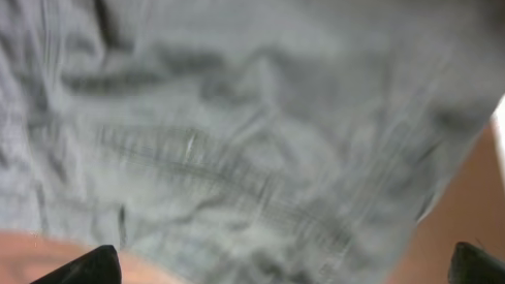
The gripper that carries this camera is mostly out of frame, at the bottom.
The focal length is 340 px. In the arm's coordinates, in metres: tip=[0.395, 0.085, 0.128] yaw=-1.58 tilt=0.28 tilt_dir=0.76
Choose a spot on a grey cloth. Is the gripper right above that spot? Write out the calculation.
Grey cloth: at (221, 114)
Going straight down, the gripper lands at: (323, 156)
Error right in the image ~ -0.072 m
Error up in the image ~ 0.026 m
Image right, in the arm's axes = (cos(yaw), sin(yaw)) = (cos(-1.58), sin(-1.58)) = (-0.009, -1.000)
Image up, in the arm's axes = (-sin(yaw), cos(yaw)) = (1.000, -0.009)
Move = error right * image right + error up * image up = -0.072 * (-0.009, -1.000) + 0.026 * (1.000, -0.009) = (0.027, 0.072) m
Target = tip + move = (0.395, 0.085) + (0.027, 0.072) = (0.422, 0.157) m
Distance to move = sqrt(0.027**2 + 0.072**2) = 0.077 m
Lined up (within 0.02 m)? 0.077 >= 0.02, so no
